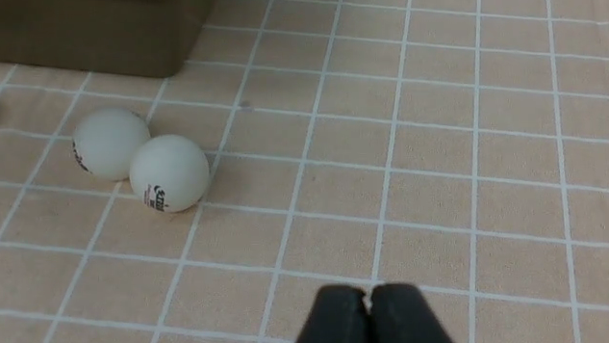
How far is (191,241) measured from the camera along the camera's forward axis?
0.451 meters

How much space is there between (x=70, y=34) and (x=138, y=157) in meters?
0.111

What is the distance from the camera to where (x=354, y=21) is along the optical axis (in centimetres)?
58.1

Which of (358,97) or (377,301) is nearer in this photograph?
(377,301)

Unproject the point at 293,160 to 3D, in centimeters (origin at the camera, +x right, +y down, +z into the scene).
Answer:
(-0.6, -0.6, 49.0)

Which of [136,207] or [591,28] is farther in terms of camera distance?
[591,28]

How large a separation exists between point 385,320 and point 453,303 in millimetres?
324

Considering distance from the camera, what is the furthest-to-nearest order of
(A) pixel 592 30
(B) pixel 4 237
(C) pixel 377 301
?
(A) pixel 592 30 → (B) pixel 4 237 → (C) pixel 377 301

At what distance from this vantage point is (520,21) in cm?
57.6

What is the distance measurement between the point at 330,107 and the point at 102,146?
0.451ft

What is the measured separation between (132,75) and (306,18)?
0.124 meters

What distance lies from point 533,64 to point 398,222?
0.526 feet

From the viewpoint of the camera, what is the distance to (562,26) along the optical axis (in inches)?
22.48

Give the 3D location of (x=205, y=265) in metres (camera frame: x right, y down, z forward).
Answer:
(-0.049, 0.047, 0.440)

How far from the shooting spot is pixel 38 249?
45.2 cm

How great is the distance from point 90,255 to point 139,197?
0.122ft

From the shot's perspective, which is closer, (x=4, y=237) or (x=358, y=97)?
(x=4, y=237)

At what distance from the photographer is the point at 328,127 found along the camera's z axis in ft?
1.665

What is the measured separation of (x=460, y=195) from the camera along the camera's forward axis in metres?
0.467

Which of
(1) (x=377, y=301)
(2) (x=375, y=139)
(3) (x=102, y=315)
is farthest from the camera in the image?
(2) (x=375, y=139)

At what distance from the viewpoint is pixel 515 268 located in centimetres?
43.2

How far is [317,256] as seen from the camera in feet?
1.447

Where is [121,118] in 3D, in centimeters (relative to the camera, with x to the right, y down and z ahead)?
(-9.7, -2.8, 46.7)
